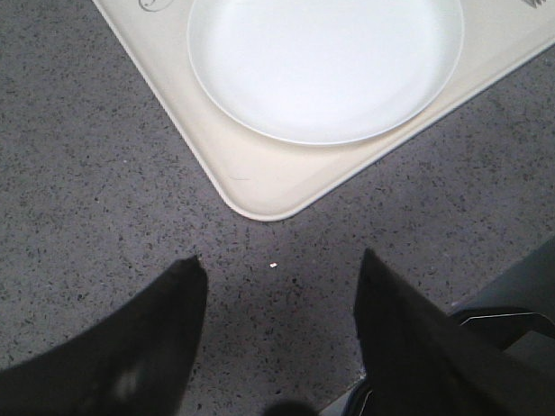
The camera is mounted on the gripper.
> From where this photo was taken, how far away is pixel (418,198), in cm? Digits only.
26.7
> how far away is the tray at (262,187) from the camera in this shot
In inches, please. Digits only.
11.0
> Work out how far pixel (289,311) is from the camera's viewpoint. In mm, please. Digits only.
253
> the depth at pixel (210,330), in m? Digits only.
0.253
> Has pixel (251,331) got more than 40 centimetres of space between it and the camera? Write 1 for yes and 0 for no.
0
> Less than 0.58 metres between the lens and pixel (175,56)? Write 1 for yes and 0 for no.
1
